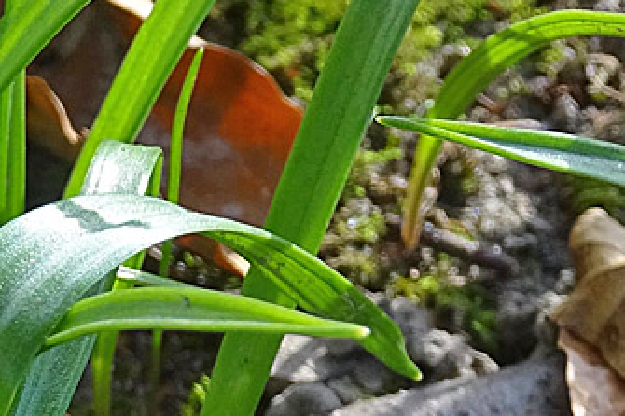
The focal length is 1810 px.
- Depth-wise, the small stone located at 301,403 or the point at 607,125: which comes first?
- The small stone located at 301,403
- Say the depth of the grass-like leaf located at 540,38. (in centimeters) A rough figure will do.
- 35 cm
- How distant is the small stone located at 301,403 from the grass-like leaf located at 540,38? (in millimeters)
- 85 mm
